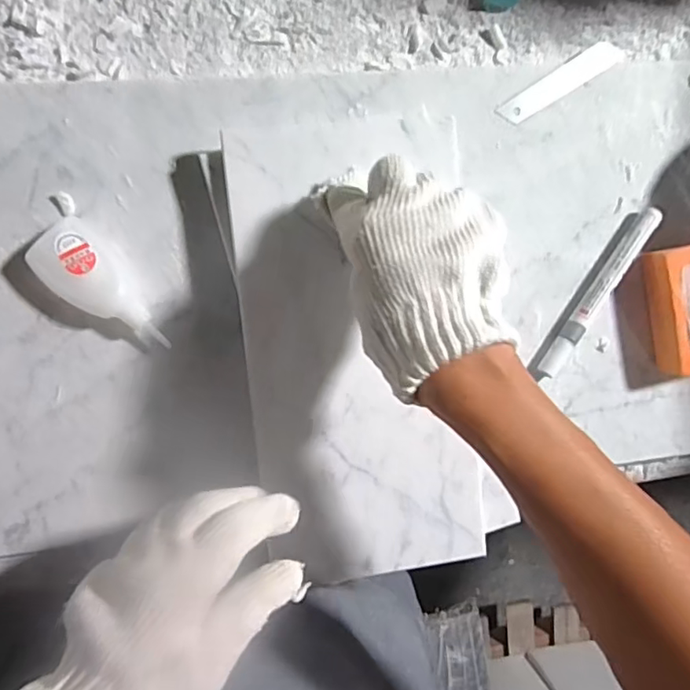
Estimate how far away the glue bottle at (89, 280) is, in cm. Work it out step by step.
Opposite edges: (54, 224), (168, 348)
Actual span parallel to the image plane ≈ 10.9 cm
Apparent span = √((168 − 54)² + (348 − 224)²) = 168 px
Focal length ≈ 570 px
Distance = focal length × actual span ÷ apparent span = 570 × 10.9 ÷ 168 = 37.0 cm
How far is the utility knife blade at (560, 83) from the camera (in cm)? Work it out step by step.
Opposite edges: (501, 117), (617, 46)
Actual span parallel to the image plane ≈ 10.1 cm
Apparent span = √((617 − 501)² + (117 − 46)²) = 136 px
Distance = focal length × actual span ÷ apparent span = 570 × 10.1 ÷ 136 = 42.3 cm
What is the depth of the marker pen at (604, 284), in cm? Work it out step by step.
Opposite edges: (655, 208), (537, 382)
Actual span parallel to the image plane ≈ 15.6 cm
Apparent span = √((655 − 537)² + (382 − 208)²) = 210 px
Distance = focal length × actual span ÷ apparent span = 570 × 15.6 ÷ 210 = 42.3 cm
